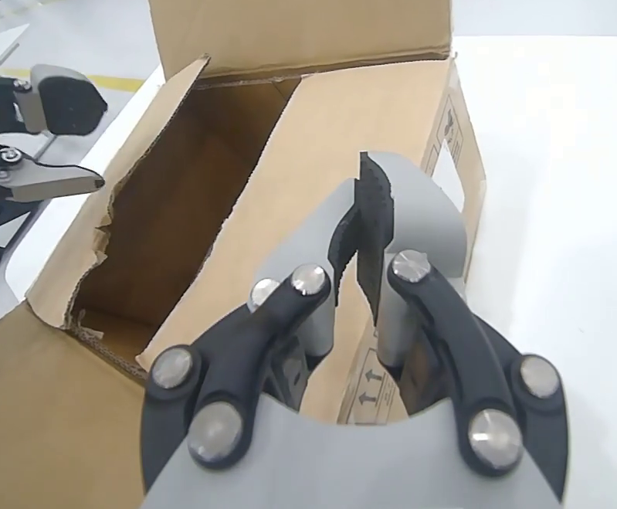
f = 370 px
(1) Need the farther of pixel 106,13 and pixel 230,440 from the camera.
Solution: Looking at pixel 106,13 and pixel 230,440, the one further back is pixel 106,13.
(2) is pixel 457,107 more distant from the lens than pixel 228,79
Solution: Nope.
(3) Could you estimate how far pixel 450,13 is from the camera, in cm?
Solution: The distance from the camera to pixel 450,13 is 19.2 centimetres.
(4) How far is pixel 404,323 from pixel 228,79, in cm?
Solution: Straight-line distance, pixel 404,323 to pixel 228,79: 31.3 centimetres.
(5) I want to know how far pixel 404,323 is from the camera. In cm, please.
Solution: The distance between the lens and pixel 404,323 is 8.7 centimetres.
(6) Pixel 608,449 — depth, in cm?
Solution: The camera is separated from pixel 608,449 by 22.6 centimetres.
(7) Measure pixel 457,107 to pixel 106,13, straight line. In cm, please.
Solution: Pixel 457,107 and pixel 106,13 sit about 418.8 centimetres from each other.
